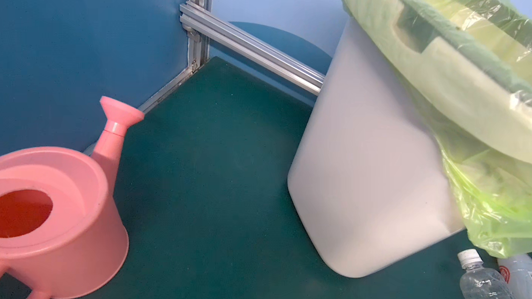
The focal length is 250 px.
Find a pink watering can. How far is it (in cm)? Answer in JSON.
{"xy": [32, 213], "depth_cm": 21.6}
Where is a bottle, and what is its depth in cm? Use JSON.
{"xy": [485, 290], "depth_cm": 38.1}
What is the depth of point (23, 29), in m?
0.25
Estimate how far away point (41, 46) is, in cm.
27.1
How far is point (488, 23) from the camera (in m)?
0.30
